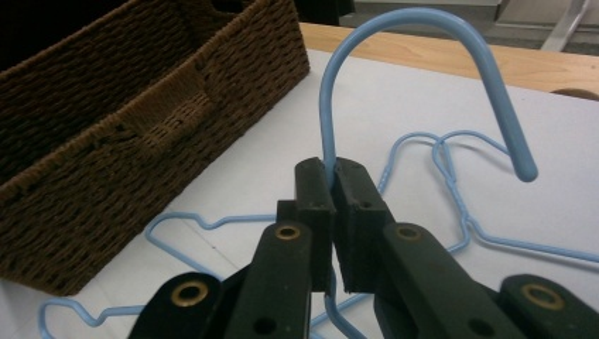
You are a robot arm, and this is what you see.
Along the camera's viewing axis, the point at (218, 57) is thirty centimetres out.
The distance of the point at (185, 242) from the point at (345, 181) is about twenty-four centimetres.
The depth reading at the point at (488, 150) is twenty-seven centimetres.
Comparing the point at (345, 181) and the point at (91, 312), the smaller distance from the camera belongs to the point at (345, 181).
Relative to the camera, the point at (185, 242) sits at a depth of twenty-nine centimetres.
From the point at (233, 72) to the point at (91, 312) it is twenty-six centimetres.
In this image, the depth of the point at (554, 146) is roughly twenty-five centimetres.
